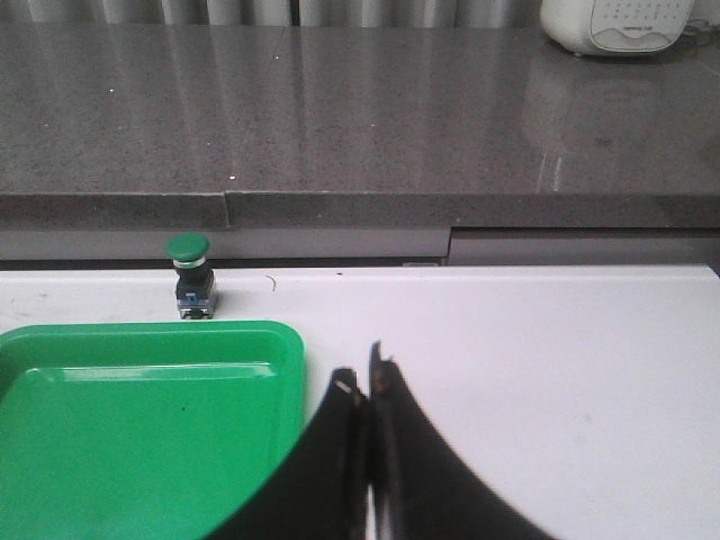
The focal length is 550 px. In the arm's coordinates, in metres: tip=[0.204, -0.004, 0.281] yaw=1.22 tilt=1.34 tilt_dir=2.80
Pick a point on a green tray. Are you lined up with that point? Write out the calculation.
Green tray: at (141, 430)
Where the gripper would land, going straight down: below the image
Error right in the image ~ -0.174 m
Error up in the image ~ 0.197 m
Image right, in the arm's axes = (cos(yaw), sin(yaw)) = (cos(1.22), sin(1.22)) = (0.344, 0.939)
Image up, in the arm's axes = (-sin(yaw), cos(yaw)) = (-0.939, 0.344)
Move = error right * image right + error up * image up = -0.174 * (0.344, 0.939) + 0.197 * (-0.939, 0.344) = (-0.245, -0.096) m
Target = tip + move = (0.204, -0.004) + (-0.245, -0.096) = (-0.041, -0.100) m
Distance to move = sqrt((-0.245)**2 + (-0.096)**2) = 0.263 m
Lined up (within 0.02 m)? 0.263 >= 0.02, so no
